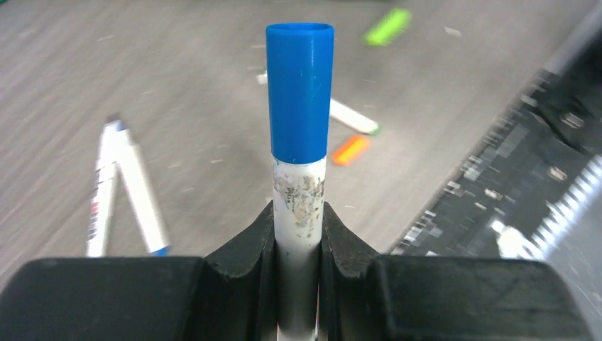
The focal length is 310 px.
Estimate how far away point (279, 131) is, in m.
0.07
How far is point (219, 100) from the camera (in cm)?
25.8
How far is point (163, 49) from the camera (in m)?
0.25
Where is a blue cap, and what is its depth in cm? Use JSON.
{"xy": [299, 42], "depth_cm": 6.1}
